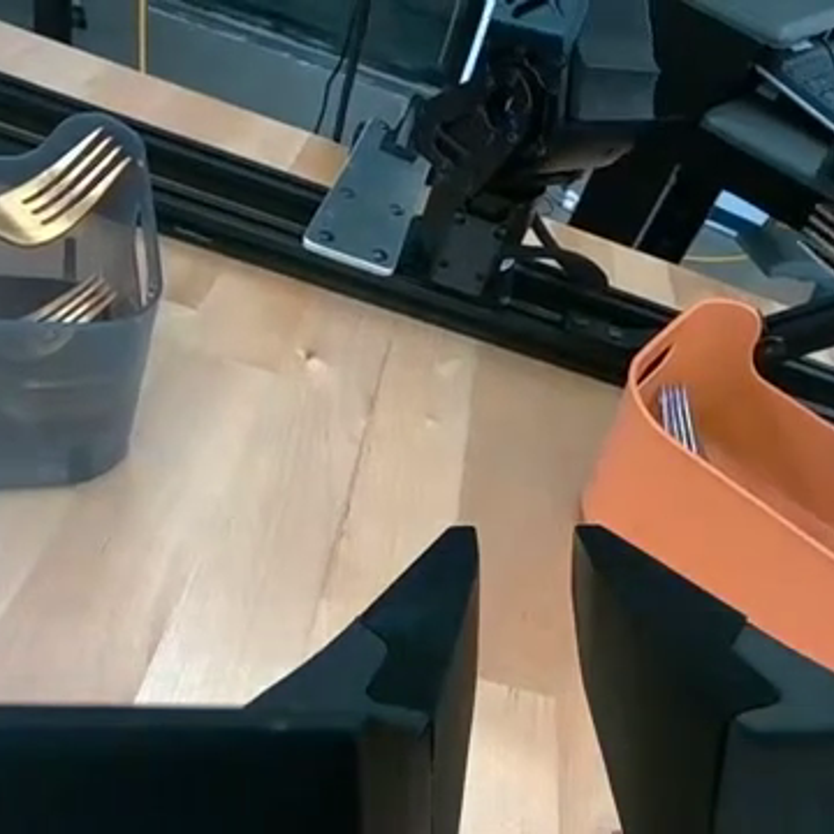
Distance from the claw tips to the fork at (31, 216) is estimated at 10.8in.
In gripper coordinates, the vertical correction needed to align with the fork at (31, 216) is 1.3in up.
